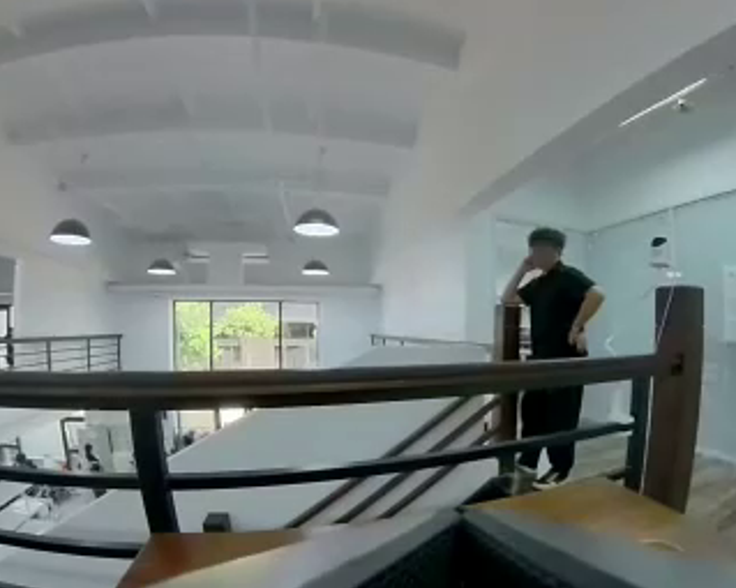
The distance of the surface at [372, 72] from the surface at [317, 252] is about three hundred fifty-seven centimetres.
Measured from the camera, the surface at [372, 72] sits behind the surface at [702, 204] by one hundred twenty-nine centimetres.
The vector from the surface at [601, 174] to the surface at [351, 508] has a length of four hundred forty-eight centimetres.
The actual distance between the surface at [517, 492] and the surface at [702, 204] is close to three hundred thirteen centimetres.
